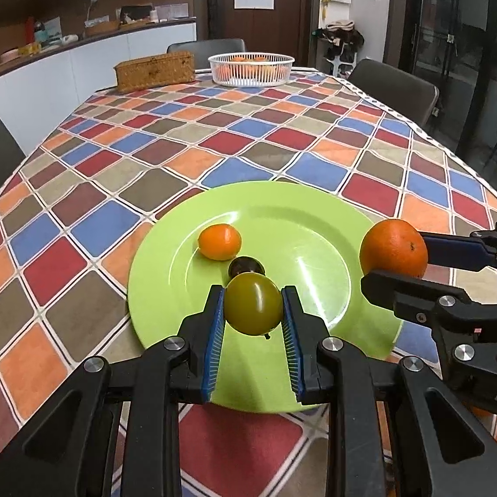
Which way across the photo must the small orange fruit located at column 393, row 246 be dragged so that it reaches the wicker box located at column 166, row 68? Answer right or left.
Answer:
Left
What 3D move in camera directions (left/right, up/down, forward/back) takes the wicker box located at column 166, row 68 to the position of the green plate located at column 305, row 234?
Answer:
Right by 12.4 inches / down by 19.4 inches / back by 17.8 inches
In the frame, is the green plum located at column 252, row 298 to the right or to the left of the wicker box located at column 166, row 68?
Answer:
Right
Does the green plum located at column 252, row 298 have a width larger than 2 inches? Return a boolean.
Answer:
False
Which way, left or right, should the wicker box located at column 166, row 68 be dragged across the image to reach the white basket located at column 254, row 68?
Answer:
Right
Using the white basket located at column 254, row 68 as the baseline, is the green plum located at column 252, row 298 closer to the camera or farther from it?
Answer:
Closer
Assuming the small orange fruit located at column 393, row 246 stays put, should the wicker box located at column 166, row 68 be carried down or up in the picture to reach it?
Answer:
Down
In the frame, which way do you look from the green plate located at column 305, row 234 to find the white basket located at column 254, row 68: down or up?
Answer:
Up
